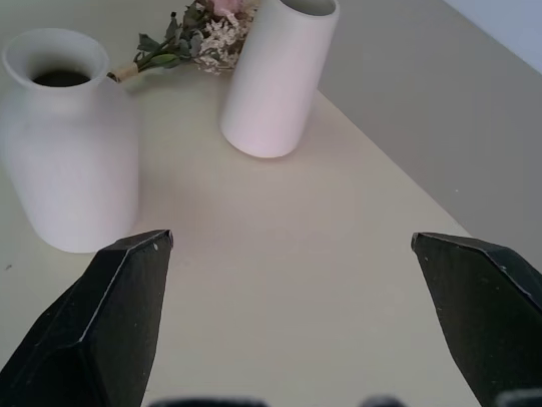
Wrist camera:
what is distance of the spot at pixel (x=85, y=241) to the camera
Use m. Roughly 0.27 metres.
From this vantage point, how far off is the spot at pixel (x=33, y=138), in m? Roughly 0.20 metres.
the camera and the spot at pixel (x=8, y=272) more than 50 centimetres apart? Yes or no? No.
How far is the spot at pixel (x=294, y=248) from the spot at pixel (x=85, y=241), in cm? Roughly 16 centimetres.
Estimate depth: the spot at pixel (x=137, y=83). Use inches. Roughly 15 inches.
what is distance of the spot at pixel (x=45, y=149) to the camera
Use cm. Roughly 21 centimetres.
